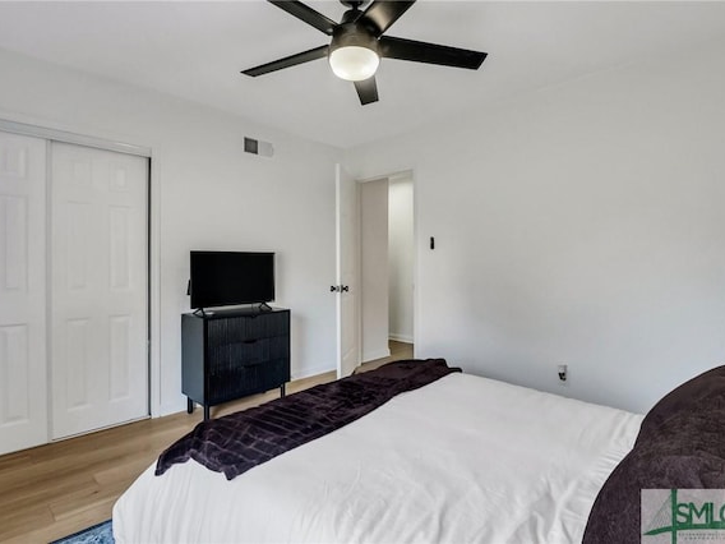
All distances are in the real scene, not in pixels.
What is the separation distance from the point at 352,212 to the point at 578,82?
85.5 inches

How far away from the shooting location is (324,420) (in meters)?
1.52

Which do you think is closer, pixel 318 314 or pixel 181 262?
pixel 181 262

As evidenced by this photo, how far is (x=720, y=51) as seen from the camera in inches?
89.2

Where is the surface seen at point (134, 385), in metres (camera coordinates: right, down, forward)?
(-1.74, 0.86, 3.01)

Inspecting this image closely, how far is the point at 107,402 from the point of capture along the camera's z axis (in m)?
2.87

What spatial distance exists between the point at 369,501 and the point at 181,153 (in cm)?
305

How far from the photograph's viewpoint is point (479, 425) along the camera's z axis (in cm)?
148

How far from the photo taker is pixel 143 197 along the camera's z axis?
9.94ft

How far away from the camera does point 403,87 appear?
290cm

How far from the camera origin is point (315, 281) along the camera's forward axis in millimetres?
4213

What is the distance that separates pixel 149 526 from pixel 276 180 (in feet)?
10.2

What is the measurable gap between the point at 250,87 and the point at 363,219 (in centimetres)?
205

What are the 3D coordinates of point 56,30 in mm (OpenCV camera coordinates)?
(-1712, -1356, 2201)

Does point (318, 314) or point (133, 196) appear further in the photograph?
point (318, 314)

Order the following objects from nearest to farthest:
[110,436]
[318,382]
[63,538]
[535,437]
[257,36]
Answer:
[535,437] < [63,538] < [257,36] < [110,436] < [318,382]

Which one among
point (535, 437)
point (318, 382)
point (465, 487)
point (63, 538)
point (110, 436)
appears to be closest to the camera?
point (465, 487)

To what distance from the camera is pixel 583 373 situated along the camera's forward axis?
278 cm

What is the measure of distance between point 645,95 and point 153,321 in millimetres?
3799

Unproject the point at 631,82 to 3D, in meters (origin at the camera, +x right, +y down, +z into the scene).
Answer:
(1.76, -1.24, 2.56)

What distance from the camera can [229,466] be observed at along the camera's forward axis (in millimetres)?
1187

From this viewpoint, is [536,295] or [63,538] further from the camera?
[536,295]

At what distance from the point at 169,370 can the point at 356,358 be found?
1883 mm
